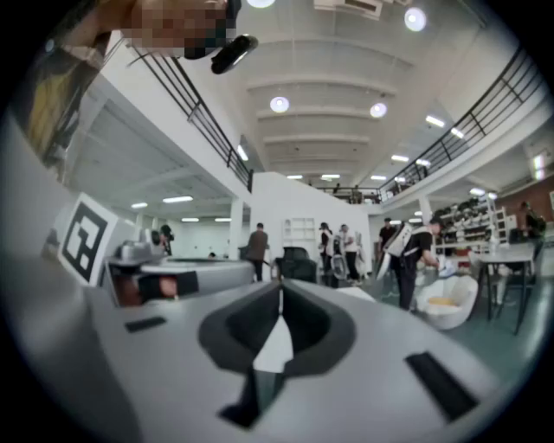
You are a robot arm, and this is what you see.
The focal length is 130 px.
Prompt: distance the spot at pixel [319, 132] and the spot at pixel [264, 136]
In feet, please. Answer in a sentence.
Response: The segment joining the spot at pixel [319, 132] and the spot at pixel [264, 136] has a length of 8.7 feet.

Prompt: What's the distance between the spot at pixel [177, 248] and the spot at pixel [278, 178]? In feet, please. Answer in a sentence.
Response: distance from the spot at pixel [177, 248] to the spot at pixel [278, 178] is roughly 19.8 feet

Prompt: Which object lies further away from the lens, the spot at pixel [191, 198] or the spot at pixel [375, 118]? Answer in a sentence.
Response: Between the spot at pixel [191, 198] and the spot at pixel [375, 118], the greater distance from the camera belongs to the spot at pixel [375, 118].

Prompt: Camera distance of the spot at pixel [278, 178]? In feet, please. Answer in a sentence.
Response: The distance between the lens and the spot at pixel [278, 178] is 14.3 feet.

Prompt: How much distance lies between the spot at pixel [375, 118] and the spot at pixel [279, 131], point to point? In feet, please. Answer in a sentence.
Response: As the crow flies, the spot at pixel [375, 118] to the spot at pixel [279, 131] is 14.3 feet.

